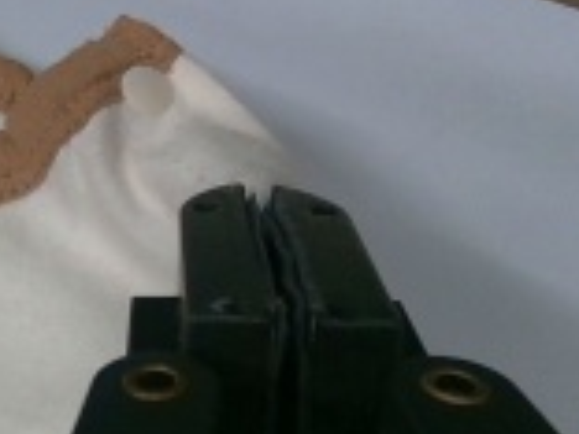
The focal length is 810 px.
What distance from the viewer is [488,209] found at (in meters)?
0.16

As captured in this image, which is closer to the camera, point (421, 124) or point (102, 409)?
point (102, 409)

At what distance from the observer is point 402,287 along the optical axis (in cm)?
15.6

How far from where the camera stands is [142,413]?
65 millimetres

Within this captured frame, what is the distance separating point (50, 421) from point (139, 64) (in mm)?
68

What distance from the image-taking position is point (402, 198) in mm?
164

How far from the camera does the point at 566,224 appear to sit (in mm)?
160

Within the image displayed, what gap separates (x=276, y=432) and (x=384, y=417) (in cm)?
1.5

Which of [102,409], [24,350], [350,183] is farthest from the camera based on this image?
[350,183]

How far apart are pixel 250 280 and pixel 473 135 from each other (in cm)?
9.9

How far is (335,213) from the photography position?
0.10 m

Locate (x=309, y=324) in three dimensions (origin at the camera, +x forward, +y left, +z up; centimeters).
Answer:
(7.7, -0.2, -1.0)

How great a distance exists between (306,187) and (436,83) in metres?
0.04

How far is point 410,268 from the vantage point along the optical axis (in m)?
0.16

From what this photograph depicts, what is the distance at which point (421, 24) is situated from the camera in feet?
0.60

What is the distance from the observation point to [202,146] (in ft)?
0.46

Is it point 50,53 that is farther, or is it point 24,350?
point 50,53

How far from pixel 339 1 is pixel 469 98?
3.8cm

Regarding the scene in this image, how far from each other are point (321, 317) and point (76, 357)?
0.229 feet

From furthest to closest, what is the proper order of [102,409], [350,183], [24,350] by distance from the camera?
[350,183] > [24,350] > [102,409]

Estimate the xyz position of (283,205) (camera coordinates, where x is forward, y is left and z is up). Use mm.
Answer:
(101, 1, 1)

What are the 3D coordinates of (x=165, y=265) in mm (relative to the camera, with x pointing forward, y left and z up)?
(136, 21, -8)
